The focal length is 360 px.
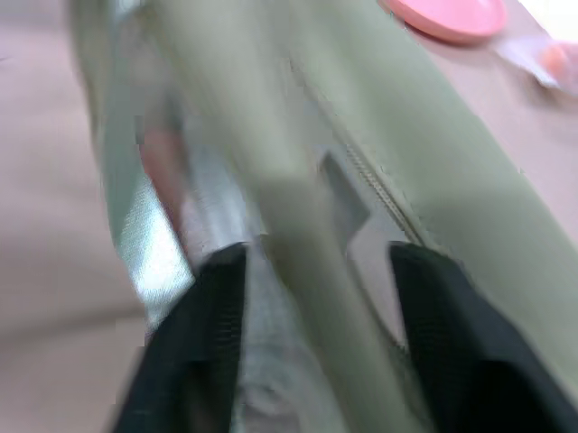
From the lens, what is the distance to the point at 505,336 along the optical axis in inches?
2.38

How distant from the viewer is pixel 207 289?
2.81 inches

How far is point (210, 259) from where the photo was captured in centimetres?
8.0

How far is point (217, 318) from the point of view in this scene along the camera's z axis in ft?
0.23

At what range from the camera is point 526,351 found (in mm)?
58

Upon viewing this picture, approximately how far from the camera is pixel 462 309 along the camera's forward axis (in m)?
0.07

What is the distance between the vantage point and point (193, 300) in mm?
68

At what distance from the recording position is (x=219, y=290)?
0.241ft

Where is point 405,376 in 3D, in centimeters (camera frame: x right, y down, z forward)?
(2.6, 3.4, 7.5)

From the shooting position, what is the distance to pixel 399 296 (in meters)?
0.09
